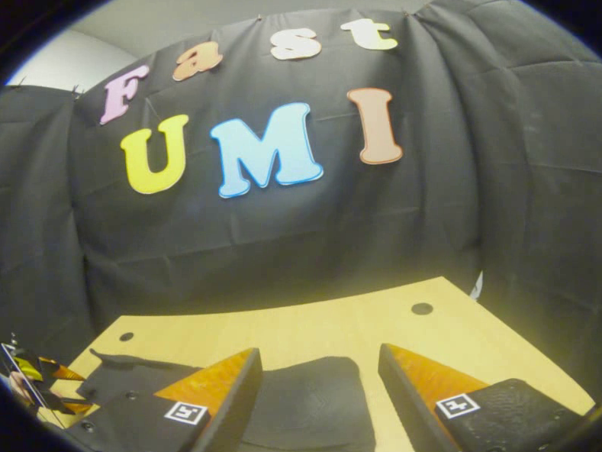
1. Where along the depth axis is the point at (355, 150), counting from the camera, in centimeters?
68.6
2. The point at (296, 126) and the point at (492, 372): which one is nearer to the camera?
point at (492, 372)
3. the depth at the point at (409, 249), in centimeters?
73.7
4. Based on this photo, what's the distance between the point at (123, 184) and the point at (409, 249), in centimeters?
106.2
5. how about the point at (432, 211), is it farther than 160 cm from the camera
nope
6. How far away from the viewer does the point at (253, 237) sit, in centimeters?
72.2
